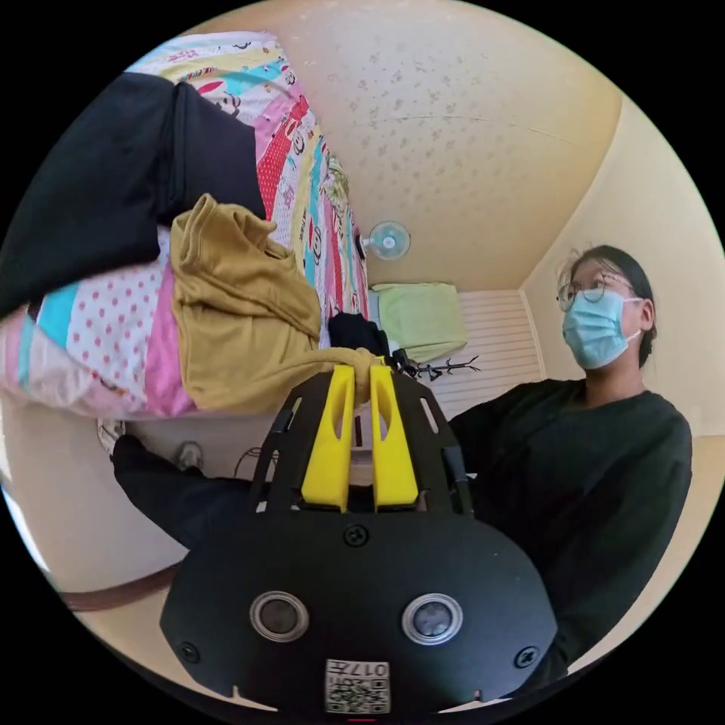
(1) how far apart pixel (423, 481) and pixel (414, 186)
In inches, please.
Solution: 73.2
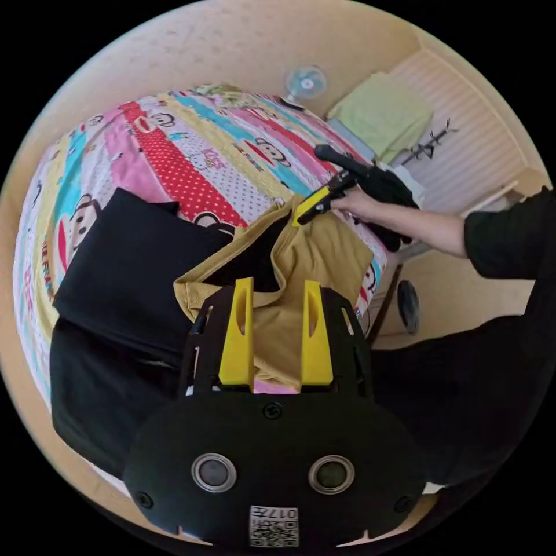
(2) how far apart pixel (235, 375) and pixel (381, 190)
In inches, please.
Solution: 25.9
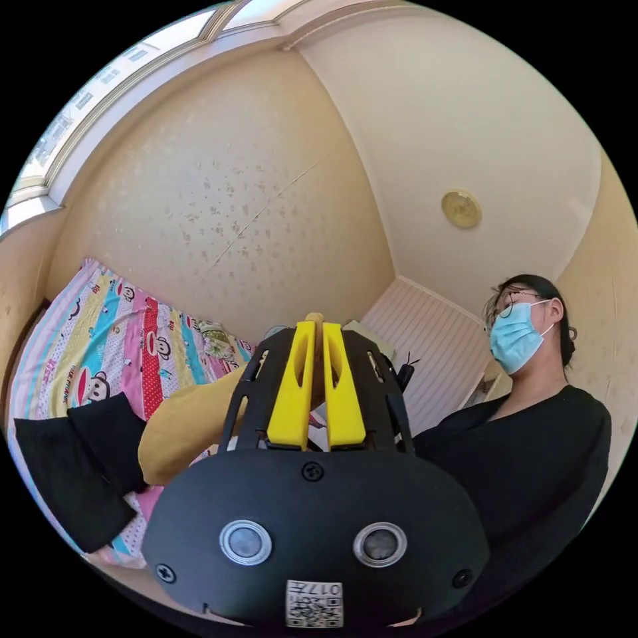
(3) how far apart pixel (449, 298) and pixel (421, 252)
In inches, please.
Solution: 34.3
